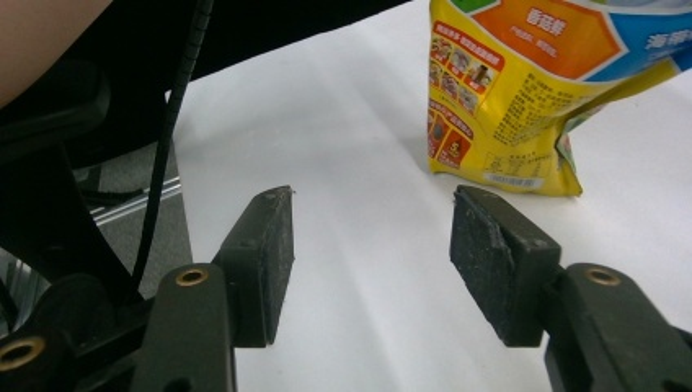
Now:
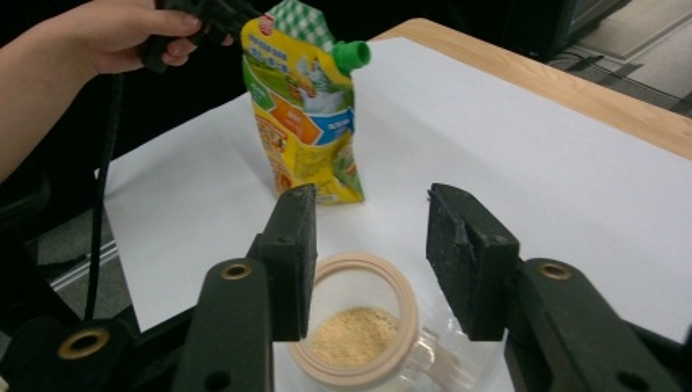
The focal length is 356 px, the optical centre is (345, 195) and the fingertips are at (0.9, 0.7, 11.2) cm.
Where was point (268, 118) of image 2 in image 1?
[465, 28]
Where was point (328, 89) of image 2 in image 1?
out of view
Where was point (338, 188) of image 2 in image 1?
[552, 169]
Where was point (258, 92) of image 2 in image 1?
out of view
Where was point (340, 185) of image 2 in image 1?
[556, 164]
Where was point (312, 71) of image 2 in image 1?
out of view
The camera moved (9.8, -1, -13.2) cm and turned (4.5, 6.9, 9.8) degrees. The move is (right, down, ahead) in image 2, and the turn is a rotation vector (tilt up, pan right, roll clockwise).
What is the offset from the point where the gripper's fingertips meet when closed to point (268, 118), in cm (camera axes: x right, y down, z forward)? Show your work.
In image 1: (465, 28)
Lens distortion: small
Without the rotation = (465, 28) rotated by (-4.5, -6.9, -9.8) degrees = (390, 52)
Parallax in x = 390 - 268 = 122 px
Pixels from centre = 390 - 345 = 45 px
Depth = (focal length * move right - pixels from centre * move ahead) / parallax = (356 * 9.8 - 45 * (-13.2)) / 122 = (3488.8 - (-594)) / 122 = 4082.8 / 122 = 33.5 cm
Right of the camera = (x - centre x) * depth / focal length = (268 - 345) * 33.5 / 356 = -7.2 cm
Down from the camera = (y - centre y) * depth / focal length = (118 - 195) * 33.5 / 356 = -7.2 cm
From the fingertips = (right, down, depth) - fingertips = (-7.2, -7.2, 33.5) - (0.9, 0.7, 11.2) = (-8.1, -7.9, 22.3) cm
Would the fingertips close on that exact spot? no
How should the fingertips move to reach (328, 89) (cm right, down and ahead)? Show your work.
In image 1: out of view, so can't triangulate
Estimated depth ≈ 25.9 cm
Right of the camera = (x - centre x) * depth / focal length = (328 - 345) * 25.9 / 356 = -1.2 cm
Down from the camera = (y - centre y) * depth / focal length = (89 - 195) * 25.9 / 356 = -7.7 cm
From the fingertips = (right, down, depth) - fingertips = (-1.2, -7.7, 25.9) - (0.9, 0.7, 11.2) = (-2.1, -8.4, 14.7) cm
Would the fingertips close on that exact spot? no
